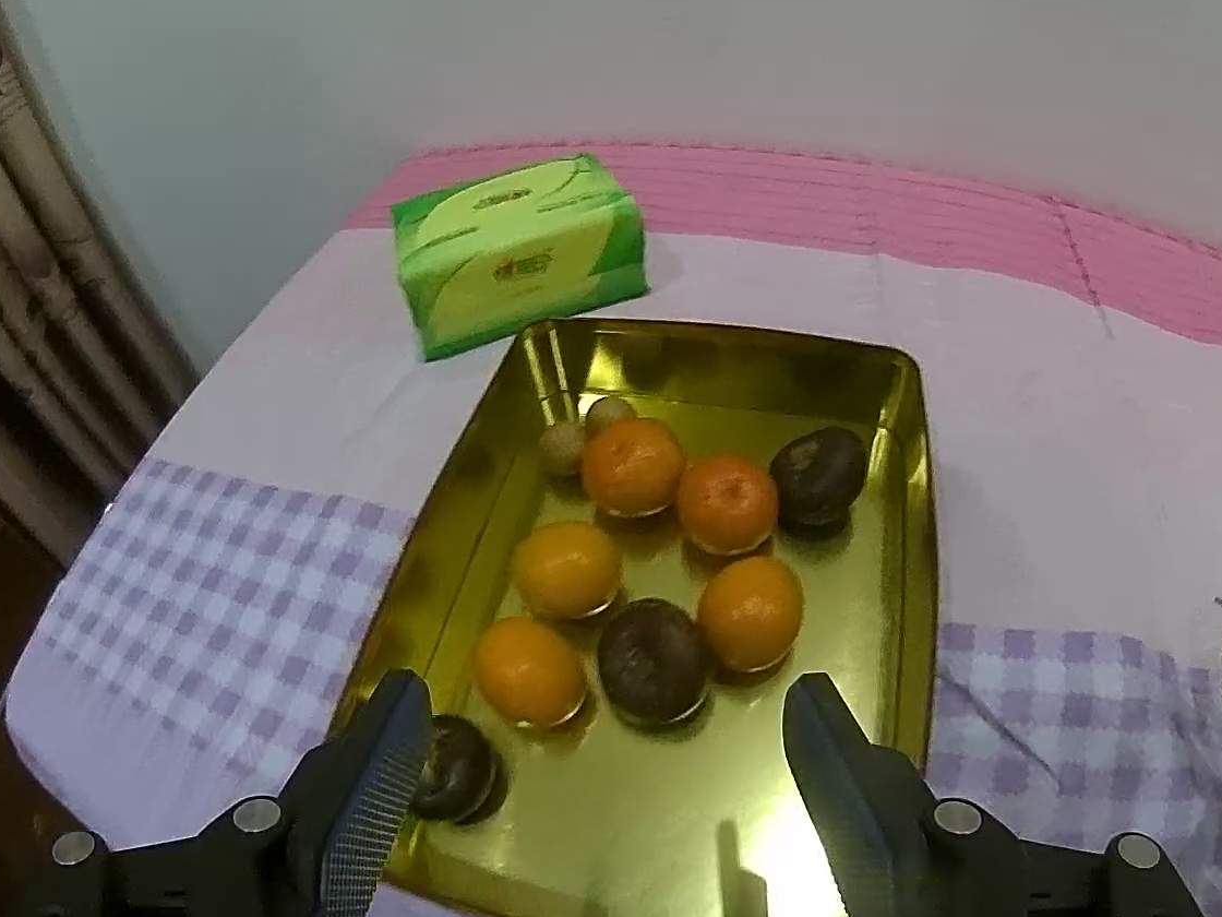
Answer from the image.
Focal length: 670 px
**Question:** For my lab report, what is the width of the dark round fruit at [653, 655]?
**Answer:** 1.6 inches.

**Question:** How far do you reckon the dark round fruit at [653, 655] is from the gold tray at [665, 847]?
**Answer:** 2.6 inches.

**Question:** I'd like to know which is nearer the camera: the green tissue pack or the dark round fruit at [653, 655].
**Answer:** The dark round fruit.

